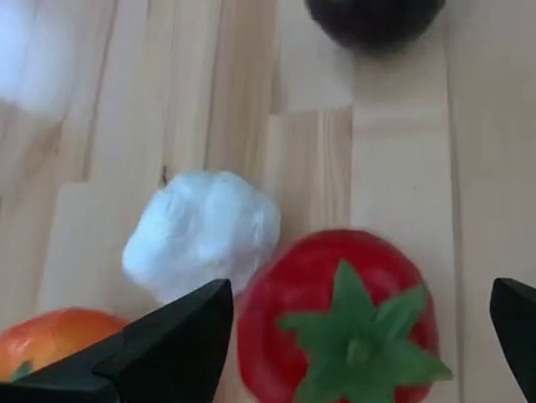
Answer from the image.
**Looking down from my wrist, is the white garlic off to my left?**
Yes

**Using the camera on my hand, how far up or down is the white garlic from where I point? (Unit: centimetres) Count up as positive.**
+0.3

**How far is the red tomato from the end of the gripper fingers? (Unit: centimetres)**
1.1

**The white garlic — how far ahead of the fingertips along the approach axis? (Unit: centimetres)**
4.1

